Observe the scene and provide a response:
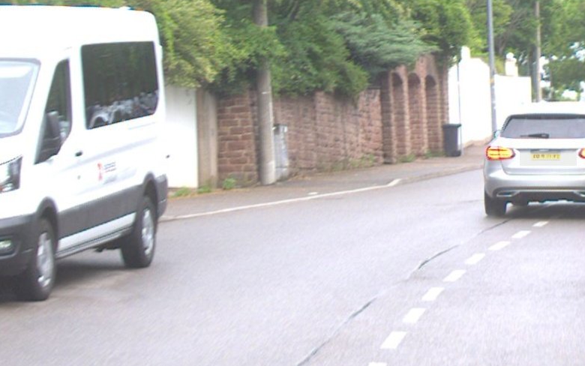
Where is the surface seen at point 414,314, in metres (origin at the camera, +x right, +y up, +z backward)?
(0.92, -0.99, -19.46)

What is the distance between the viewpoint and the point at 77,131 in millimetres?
21152

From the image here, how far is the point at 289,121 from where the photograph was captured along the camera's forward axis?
4962 centimetres

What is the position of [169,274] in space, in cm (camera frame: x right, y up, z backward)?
(-115, -84, -2386)

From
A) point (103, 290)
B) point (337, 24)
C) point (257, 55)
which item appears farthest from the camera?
point (337, 24)

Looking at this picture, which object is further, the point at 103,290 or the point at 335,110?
the point at 335,110

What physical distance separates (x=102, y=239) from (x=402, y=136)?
39372 mm

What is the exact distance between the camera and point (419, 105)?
6608cm

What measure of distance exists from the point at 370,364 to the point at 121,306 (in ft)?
16.5

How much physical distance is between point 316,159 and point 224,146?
143 inches

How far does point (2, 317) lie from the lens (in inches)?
775

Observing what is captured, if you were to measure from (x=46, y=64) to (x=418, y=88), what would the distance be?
147ft

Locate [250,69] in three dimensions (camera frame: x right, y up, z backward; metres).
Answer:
(-0.80, 2.17, -49.51)

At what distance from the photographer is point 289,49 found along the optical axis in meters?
48.9

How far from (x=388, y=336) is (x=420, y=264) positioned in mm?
6686

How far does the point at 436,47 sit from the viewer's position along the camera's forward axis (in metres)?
61.6

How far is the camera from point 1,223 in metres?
20.3

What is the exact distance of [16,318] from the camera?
19663 millimetres

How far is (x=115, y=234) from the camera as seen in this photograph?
74.7ft

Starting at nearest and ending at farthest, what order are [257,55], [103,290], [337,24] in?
[103,290] < [257,55] < [337,24]

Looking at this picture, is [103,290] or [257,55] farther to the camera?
[257,55]

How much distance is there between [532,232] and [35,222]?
9814mm
